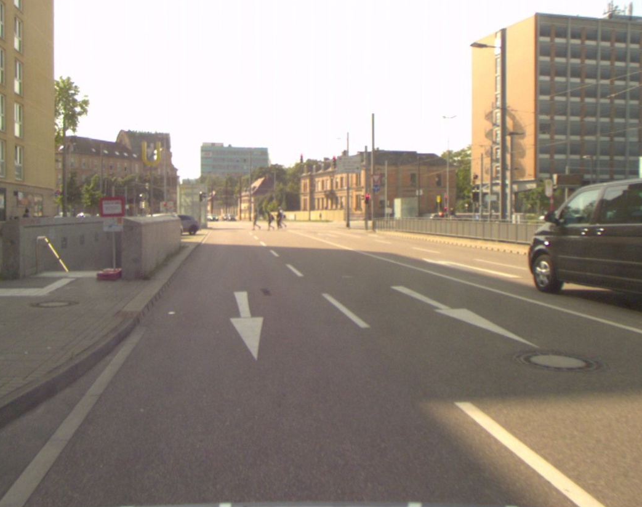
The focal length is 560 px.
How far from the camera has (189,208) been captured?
5393 cm

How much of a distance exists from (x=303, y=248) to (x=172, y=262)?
7.47 m

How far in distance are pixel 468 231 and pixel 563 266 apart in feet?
58.7

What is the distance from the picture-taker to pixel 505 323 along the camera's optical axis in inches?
332

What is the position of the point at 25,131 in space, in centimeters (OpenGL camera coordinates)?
(-1917, 778, -3308)

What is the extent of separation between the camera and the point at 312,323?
331 inches

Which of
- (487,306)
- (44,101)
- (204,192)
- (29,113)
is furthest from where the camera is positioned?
(204,192)

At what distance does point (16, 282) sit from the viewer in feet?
36.5

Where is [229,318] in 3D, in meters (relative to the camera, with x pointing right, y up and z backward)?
(-1.52, -1.03, -8.87)

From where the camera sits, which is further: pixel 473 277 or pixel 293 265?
pixel 293 265

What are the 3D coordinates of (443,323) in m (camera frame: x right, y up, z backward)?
(1.65, -0.98, -8.54)

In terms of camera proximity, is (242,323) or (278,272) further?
(278,272)

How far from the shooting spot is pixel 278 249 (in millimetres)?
23112

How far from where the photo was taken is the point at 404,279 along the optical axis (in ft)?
44.3

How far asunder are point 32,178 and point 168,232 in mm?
22847

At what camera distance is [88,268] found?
1723 centimetres

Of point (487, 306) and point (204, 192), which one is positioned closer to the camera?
point (487, 306)

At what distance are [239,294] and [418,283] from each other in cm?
391

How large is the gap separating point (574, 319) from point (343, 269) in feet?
24.7

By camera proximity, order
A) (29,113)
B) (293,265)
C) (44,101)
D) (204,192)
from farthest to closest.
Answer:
1. (204,192)
2. (44,101)
3. (29,113)
4. (293,265)

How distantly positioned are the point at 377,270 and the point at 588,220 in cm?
633

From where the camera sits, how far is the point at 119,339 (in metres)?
6.79

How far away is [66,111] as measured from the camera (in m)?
57.4
